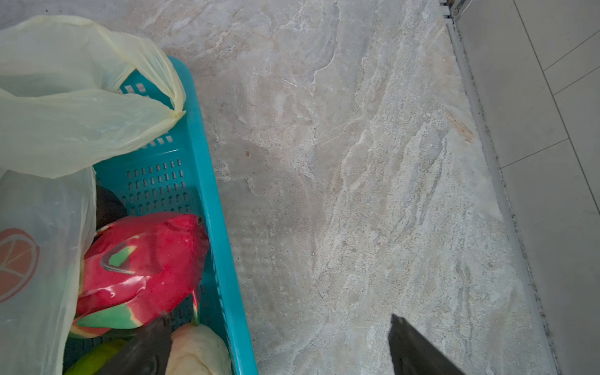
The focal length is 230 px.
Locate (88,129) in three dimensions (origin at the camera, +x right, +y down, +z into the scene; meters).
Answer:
(-0.163, -0.042, 0.167)

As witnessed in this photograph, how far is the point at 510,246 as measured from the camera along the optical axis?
0.317 m

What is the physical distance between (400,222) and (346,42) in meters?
0.273

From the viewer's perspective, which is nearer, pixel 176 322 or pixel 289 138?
pixel 176 322

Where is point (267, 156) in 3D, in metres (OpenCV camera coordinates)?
(-0.044, -0.037, 0.303)

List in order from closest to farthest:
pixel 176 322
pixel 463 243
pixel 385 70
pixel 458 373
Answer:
pixel 458 373
pixel 176 322
pixel 463 243
pixel 385 70

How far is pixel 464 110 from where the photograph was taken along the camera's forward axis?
1.215 ft

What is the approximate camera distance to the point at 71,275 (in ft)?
0.508

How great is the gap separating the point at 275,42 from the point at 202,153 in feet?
0.840

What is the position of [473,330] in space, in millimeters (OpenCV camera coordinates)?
(195, 152, 279)

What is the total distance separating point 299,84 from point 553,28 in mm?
313

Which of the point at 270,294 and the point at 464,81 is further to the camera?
the point at 464,81

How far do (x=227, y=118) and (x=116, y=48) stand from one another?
0.478 feet

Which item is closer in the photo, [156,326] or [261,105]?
[156,326]

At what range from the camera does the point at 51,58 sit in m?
0.164

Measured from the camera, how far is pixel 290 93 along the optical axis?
33.7 centimetres

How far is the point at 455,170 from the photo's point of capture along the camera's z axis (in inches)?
13.23

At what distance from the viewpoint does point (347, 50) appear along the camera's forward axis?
0.375 m

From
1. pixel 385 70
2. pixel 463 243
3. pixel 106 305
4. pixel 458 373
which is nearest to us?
pixel 458 373

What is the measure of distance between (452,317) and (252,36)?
1.458 feet

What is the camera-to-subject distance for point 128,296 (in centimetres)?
16.3

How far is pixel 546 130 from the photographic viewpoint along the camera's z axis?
0.324 metres

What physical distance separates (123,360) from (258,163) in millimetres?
246
